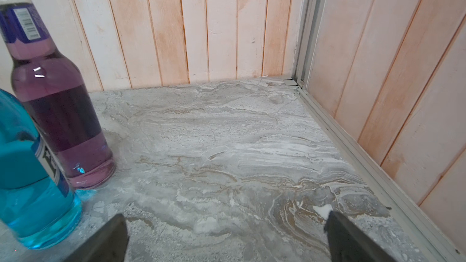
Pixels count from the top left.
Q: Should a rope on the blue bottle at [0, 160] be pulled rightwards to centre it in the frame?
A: yes
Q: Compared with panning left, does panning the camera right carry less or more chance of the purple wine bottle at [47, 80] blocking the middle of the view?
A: less
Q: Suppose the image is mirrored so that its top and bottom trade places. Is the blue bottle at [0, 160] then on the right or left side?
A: left
